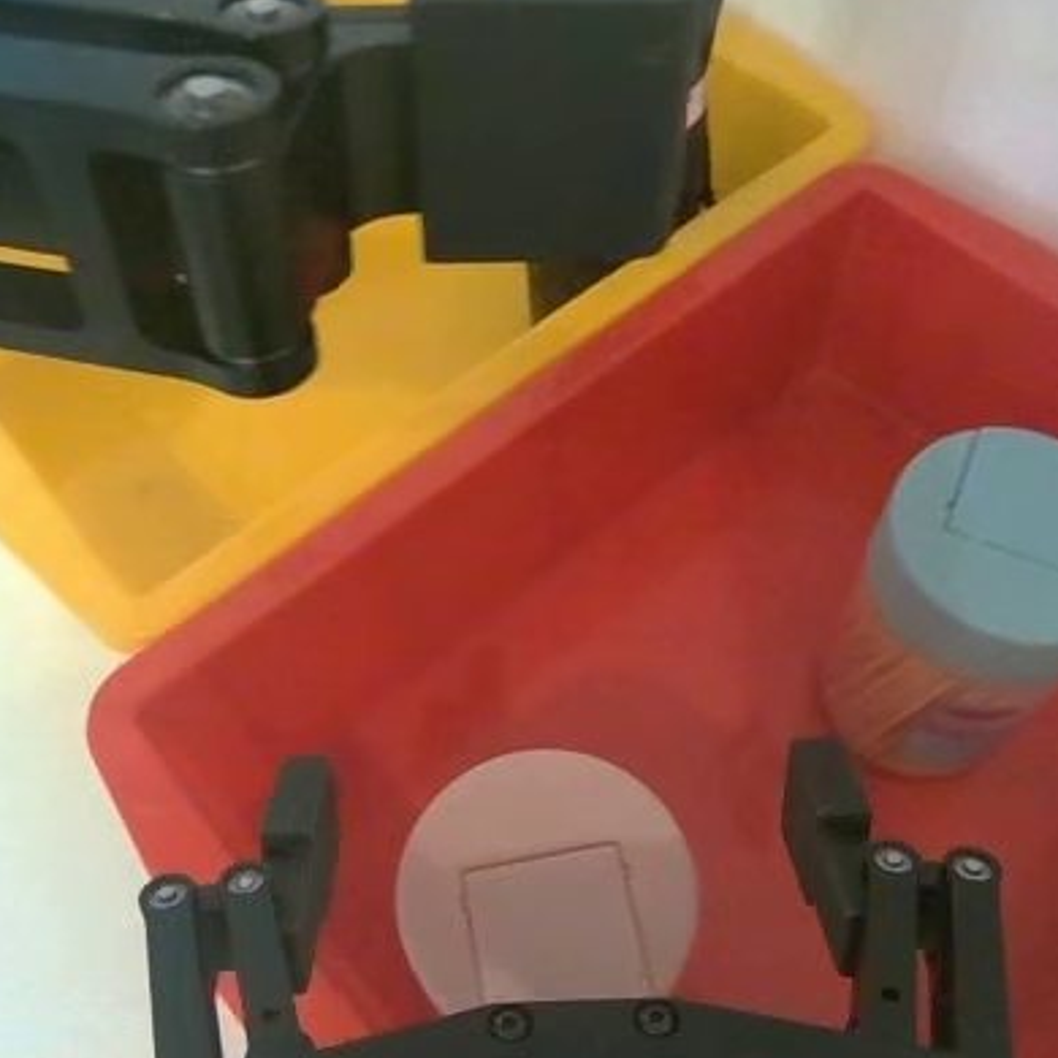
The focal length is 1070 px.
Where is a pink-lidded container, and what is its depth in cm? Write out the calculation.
Pixel: (546, 885)
Edges: (397, 887), (692, 866)
Size in the image = √((692 − 397)² + (887 − 866)²) = 296 px
Actual size ≈ 4.9 cm
Depth = focal length × actual size / size in the image = 1070 × 4.9 / 296 = 17.7 cm
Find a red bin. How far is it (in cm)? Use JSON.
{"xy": [267, 636], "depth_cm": 22.5}
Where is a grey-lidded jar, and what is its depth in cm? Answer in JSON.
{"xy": [991, 598], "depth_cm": 19.8}
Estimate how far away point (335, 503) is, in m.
0.23
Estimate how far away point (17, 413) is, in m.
0.34
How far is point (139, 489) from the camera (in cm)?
32.2
